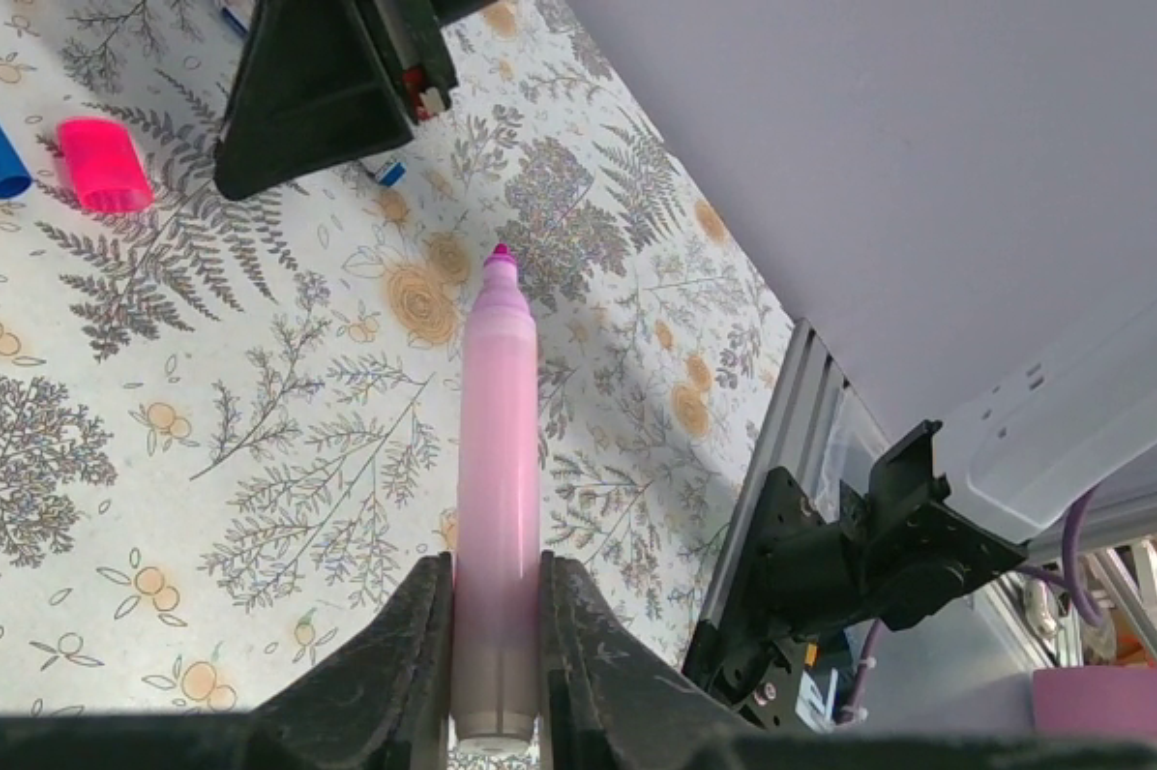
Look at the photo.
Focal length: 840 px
- Could you estimate how far the pink cap seen at (95, 144) is from the camera?
a) 30 centimeters b) 16 centimeters
- a)
- Could you estimate how far the pink pen seen at (494, 589) is from the camera?
a) 8 centimeters b) 13 centimeters
- b)
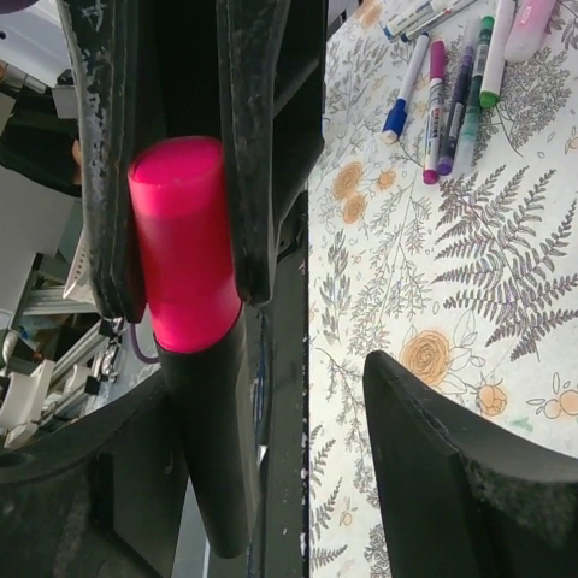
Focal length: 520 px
- Could you estimate how far the pink cap seen at (175, 175) is from the camera?
a) 13 centimeters b) 8 centimeters c) 6 centimeters
- b)
- Could you estimate how far the small blue cap seen at (397, 114) is from the camera?
a) 45 centimeters b) 12 centimeters c) 23 centimeters
- a)
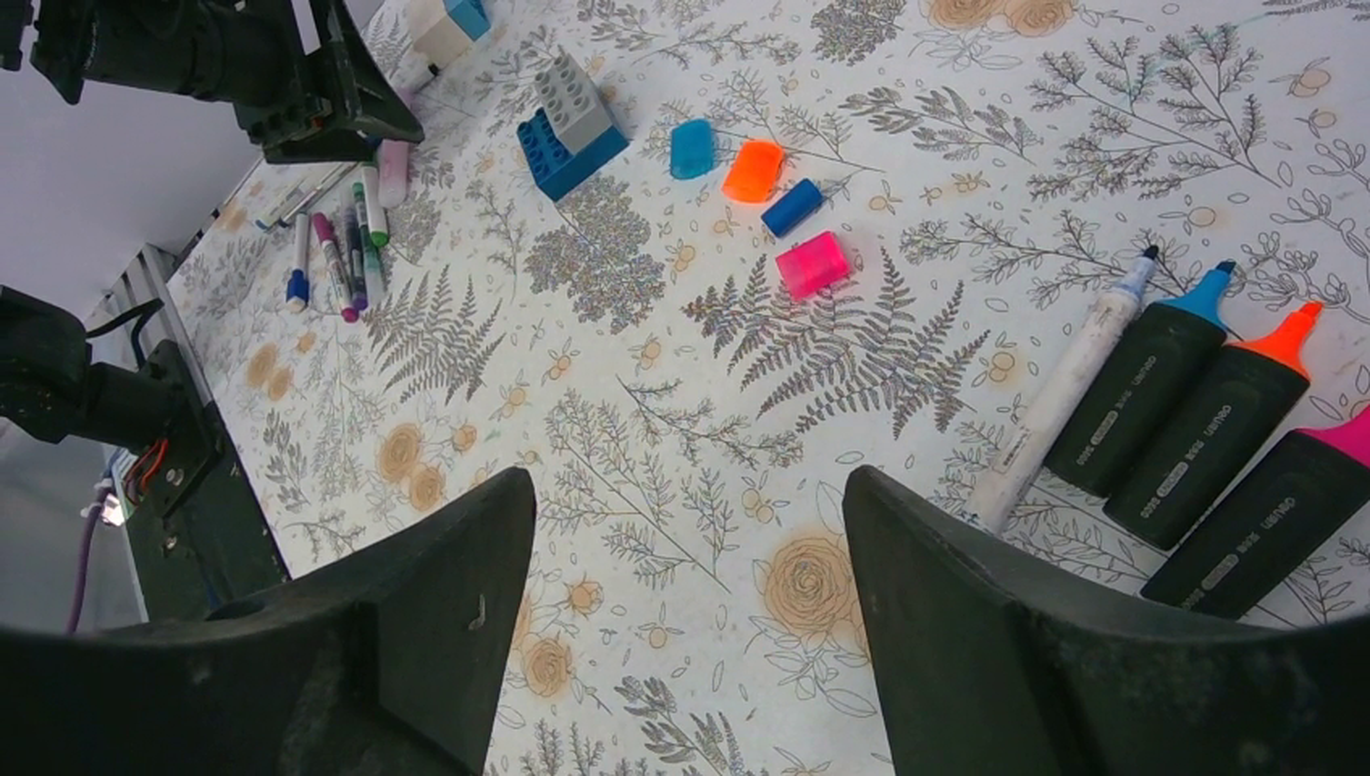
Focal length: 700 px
- Could you estimate how far the pink cap seen at (811, 265) is from the camera?
a) 127 centimeters b) 34 centimeters c) 66 centimeters d) 17 centimeters
- b)
- Could you estimate how far the orange highlighter seen at (1243, 396) is from the camera?
a) 34 centimeters b) 23 centimeters c) 16 centimeters d) 48 centimeters
- b)
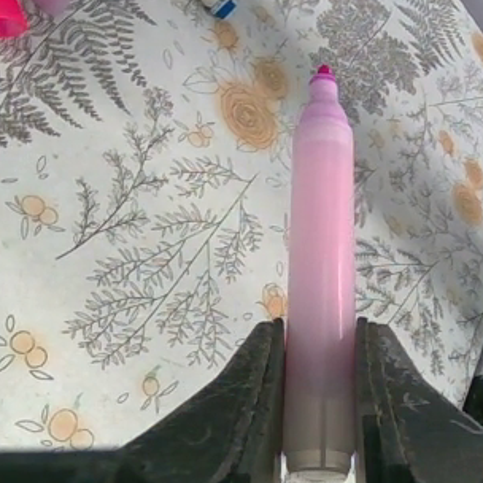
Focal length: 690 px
- Could you estimate how far the pink pen seen at (318, 348) is from the camera?
a) 6 centimeters b) 13 centimeters c) 9 centimeters d) 19 centimeters
- b)
